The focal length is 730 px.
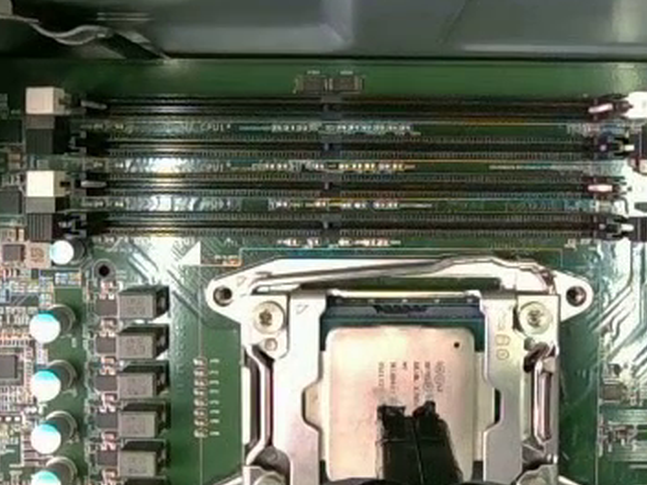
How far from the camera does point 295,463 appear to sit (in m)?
0.197

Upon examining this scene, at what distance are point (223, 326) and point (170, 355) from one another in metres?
0.017

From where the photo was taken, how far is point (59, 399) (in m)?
0.207

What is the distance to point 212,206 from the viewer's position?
7.83 inches

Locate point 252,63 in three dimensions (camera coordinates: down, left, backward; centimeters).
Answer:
(-4.8, 1.9, -19.5)

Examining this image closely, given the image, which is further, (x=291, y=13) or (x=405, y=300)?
(x=405, y=300)

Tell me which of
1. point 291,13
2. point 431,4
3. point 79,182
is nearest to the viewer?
point 431,4

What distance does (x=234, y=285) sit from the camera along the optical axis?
0.200 metres

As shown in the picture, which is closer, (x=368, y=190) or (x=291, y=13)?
(x=291, y=13)

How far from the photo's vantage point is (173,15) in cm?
17.0

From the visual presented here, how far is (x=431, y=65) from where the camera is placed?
0.630 feet

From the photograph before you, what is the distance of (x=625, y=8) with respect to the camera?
0.139m

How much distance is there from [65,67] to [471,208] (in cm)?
11.6

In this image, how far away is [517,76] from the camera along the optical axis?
0.191 meters

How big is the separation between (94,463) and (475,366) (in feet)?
0.352

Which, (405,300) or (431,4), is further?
(405,300)

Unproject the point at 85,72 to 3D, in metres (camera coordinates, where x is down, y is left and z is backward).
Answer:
(-0.046, 0.064, -0.199)

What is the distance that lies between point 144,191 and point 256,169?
0.031 m

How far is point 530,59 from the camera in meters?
0.191

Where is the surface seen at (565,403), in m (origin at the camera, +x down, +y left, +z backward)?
(0.044, -0.067, -0.199)

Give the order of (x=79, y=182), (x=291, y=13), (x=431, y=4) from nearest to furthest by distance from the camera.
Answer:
(x=431, y=4) < (x=291, y=13) < (x=79, y=182)

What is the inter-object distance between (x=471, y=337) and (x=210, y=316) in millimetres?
70

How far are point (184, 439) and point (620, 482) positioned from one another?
0.396ft
